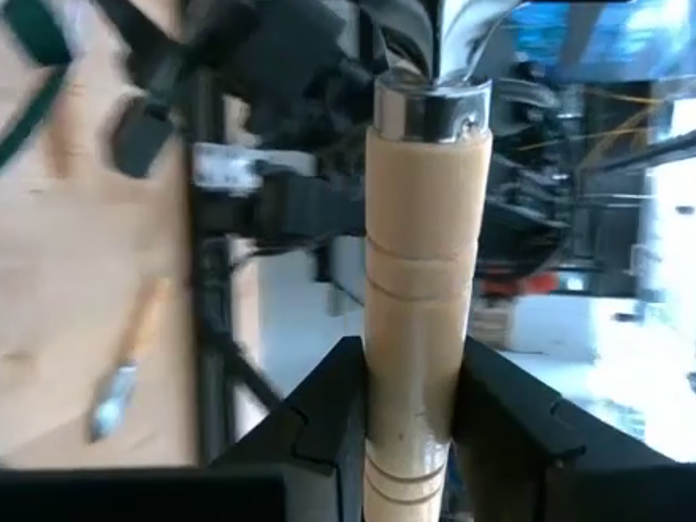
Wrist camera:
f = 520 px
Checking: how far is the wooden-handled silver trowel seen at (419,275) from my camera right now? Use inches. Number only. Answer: 3.1
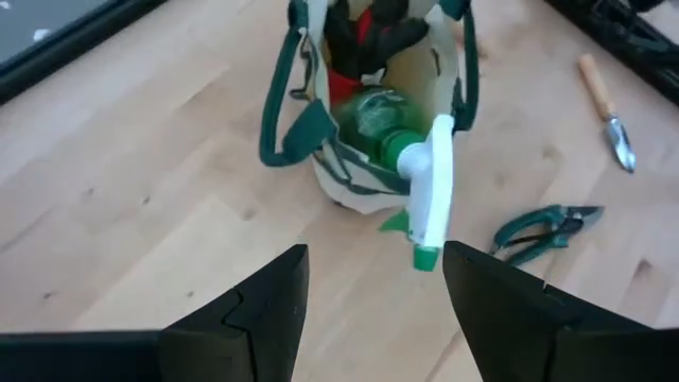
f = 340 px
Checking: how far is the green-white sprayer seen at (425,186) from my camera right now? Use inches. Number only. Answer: 7.9
